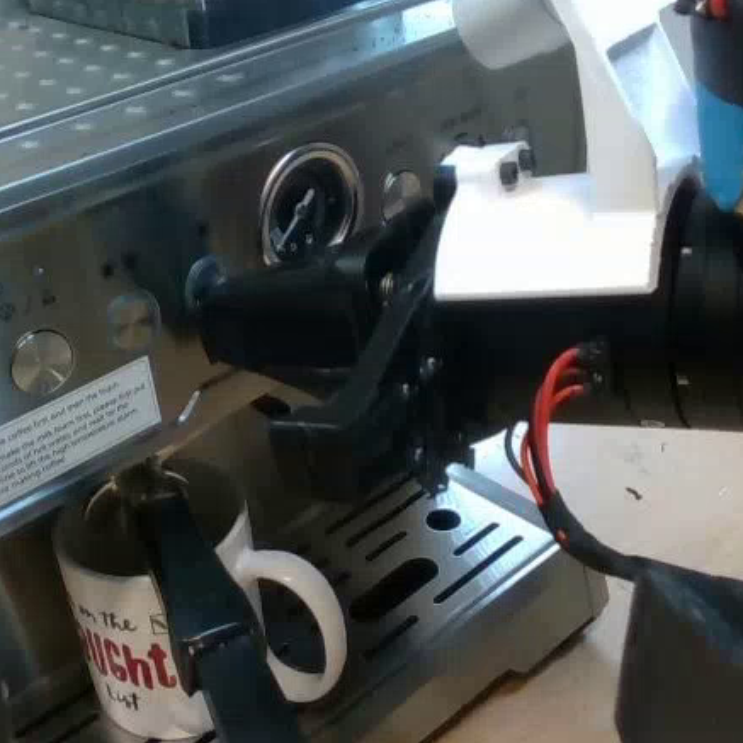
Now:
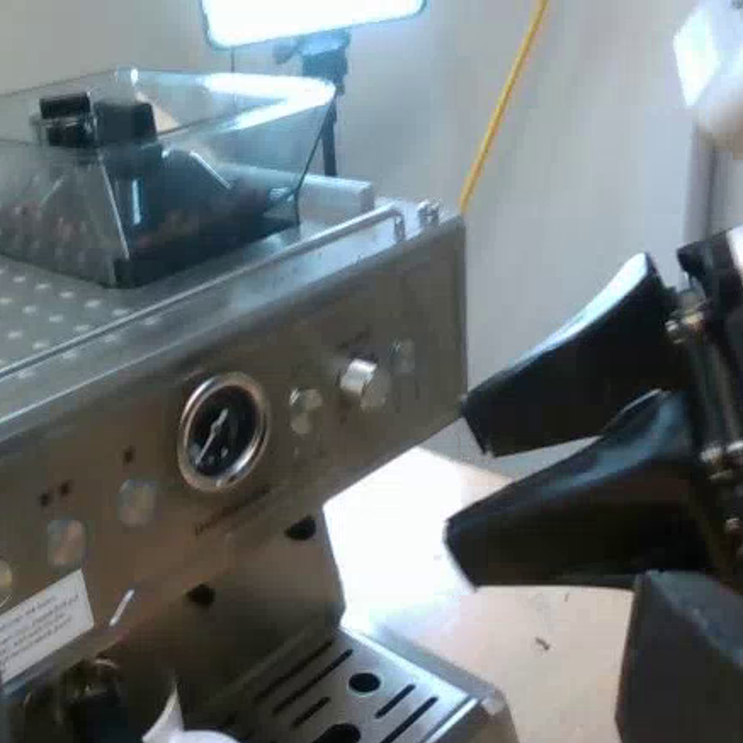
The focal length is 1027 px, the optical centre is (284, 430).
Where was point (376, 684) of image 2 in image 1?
[456, 521]
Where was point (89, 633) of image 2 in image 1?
[155, 428]
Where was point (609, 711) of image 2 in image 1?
[704, 564]
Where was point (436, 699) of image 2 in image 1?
[518, 540]
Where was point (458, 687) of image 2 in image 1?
[542, 531]
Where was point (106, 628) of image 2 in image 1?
[174, 425]
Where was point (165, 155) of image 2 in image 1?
out of view
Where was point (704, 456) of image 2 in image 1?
out of view
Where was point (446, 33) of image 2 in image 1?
out of view
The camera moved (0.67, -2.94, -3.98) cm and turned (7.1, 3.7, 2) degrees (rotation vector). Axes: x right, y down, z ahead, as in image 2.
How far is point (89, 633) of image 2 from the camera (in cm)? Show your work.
In image 1: (155, 428)
Lens distortion: small
Corrected for the turn = (155, 428) rotated by (-7.1, -3.7, -2) degrees = (88, 562)
Parallax in y = 562 - 633 = -71 px
Pixels from centre = 562 - 430 = 132 px
Depth = (focal length × move down - pixels from centre × move ahead) / parallax = (1027 × (-2.94) - 132 × (-3.98)) / (-71) = (-3019.38 - (-525.36)) / (-71) = -2494.02 / (-71) = 35.1 cm
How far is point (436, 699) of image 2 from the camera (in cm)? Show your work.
In image 1: (518, 540)
Lens distortion: small
Corrected for the turn = (518, 540) rotated by (-7.1, -3.7, -2) degrees = (459, 662)
Parallax in y = 662 - 699 = -37 px
Pixels from centre = 662 - 430 = 232 px
Depth = (focal length × move down - pixels from centre × move ahead) / parallax = (1027 × (-2.94) - 232 × (-3.98)) / (-37) = (-3019.38 - (-923.36)) / (-37) = -2096.02 / (-37) = 56.6 cm
